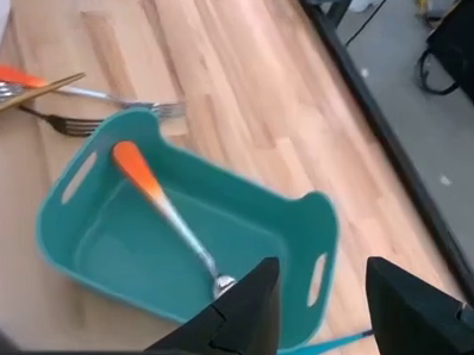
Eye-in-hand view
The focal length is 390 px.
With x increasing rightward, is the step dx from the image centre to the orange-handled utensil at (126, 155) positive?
No.
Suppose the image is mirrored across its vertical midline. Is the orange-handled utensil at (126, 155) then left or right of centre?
Right.
